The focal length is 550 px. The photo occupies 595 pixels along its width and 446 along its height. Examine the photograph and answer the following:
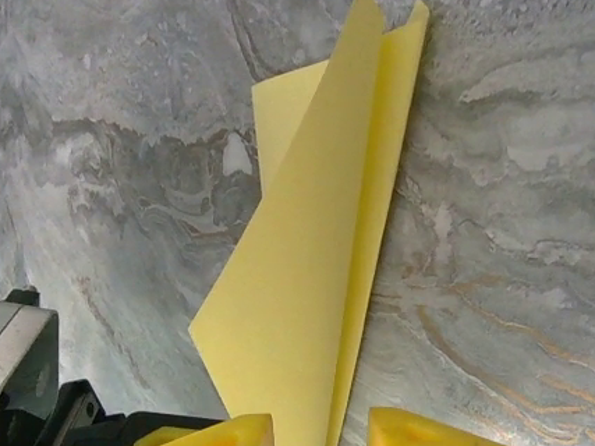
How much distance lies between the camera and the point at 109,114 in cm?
33.1

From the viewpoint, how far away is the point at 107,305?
0.358 meters

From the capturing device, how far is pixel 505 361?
5.45 inches

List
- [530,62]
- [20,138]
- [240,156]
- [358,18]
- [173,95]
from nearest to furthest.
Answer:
1. [530,62]
2. [358,18]
3. [240,156]
4. [173,95]
5. [20,138]

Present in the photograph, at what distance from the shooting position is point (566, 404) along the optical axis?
12.7 centimetres

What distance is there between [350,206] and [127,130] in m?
0.199

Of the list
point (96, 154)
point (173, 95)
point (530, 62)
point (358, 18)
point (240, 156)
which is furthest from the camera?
point (96, 154)

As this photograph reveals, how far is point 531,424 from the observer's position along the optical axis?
0.134 meters

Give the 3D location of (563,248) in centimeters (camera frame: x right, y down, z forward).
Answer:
(6.2, 0.6, 12.4)

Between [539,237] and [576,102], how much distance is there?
0.032 metres

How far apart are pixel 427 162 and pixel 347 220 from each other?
0.091 ft

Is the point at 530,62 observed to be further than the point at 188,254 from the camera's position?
No

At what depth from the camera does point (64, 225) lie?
1.360 ft

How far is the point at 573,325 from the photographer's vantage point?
12.4cm

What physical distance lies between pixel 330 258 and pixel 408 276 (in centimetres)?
2.5

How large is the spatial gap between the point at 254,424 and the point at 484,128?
0.095 m

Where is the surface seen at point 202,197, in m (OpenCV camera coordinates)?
(-0.043, -0.012, 0.251)

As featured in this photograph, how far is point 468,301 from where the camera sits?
5.73 inches

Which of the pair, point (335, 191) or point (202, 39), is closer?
point (335, 191)

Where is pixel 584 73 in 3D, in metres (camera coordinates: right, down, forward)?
(0.063, -0.033, 0.118)

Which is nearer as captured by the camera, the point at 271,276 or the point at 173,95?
the point at 271,276

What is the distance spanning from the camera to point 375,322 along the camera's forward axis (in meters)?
0.173
